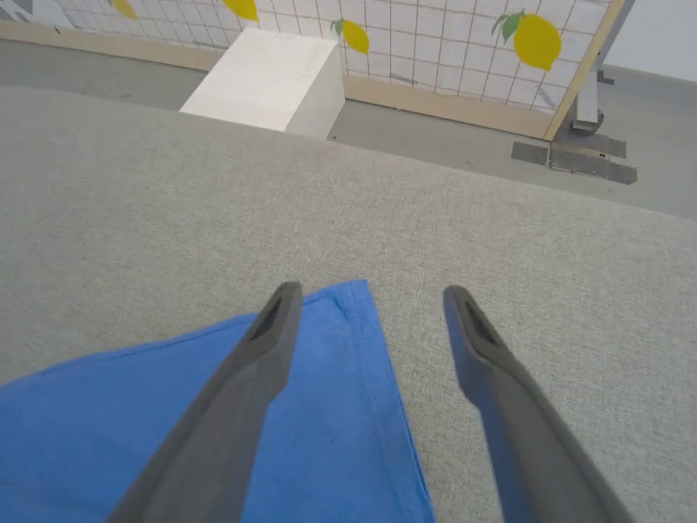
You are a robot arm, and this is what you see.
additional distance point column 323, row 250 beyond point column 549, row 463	20.1 cm
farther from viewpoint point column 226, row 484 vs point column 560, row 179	Point column 560, row 179
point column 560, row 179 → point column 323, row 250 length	65.9 cm
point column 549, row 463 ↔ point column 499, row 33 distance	73.1 cm
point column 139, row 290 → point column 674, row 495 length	35.1 cm
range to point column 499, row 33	60.4 cm
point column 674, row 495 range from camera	18.2 cm
